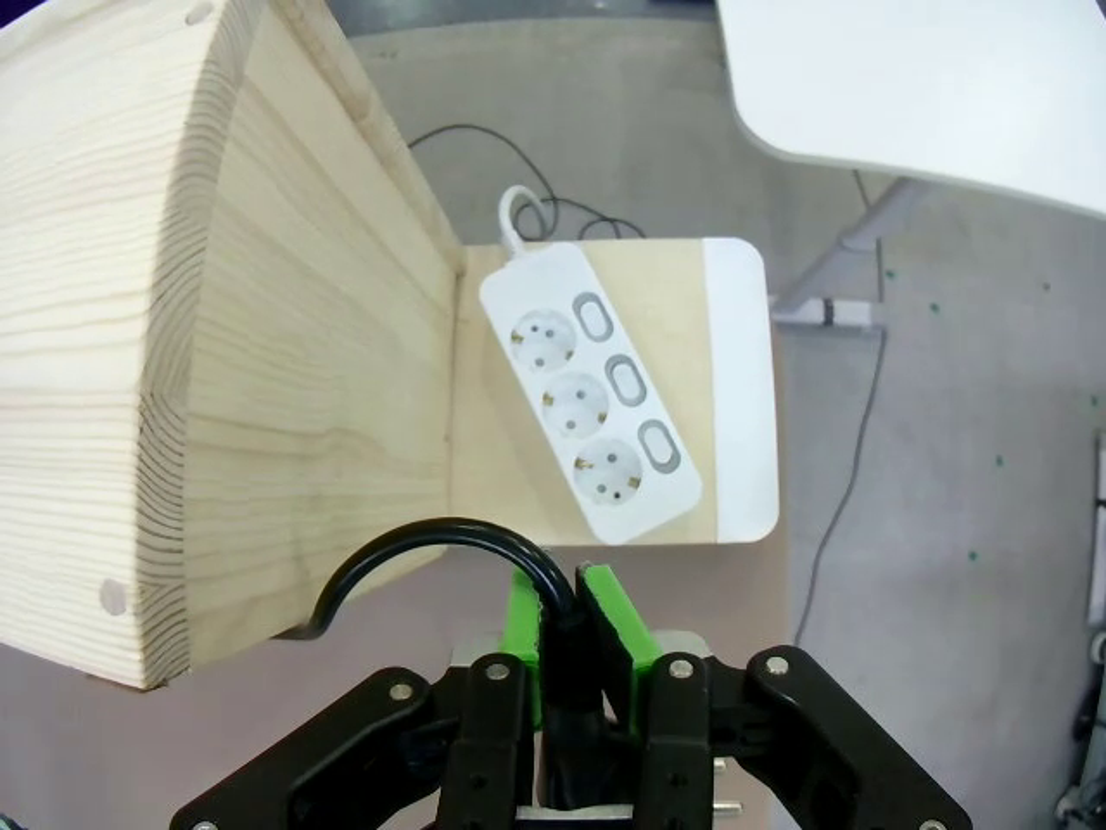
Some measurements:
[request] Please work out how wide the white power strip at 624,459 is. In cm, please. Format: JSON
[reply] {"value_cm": 6.6}
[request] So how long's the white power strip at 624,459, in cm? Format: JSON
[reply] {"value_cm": 17.4}
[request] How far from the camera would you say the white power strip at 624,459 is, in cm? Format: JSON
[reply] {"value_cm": 34.4}
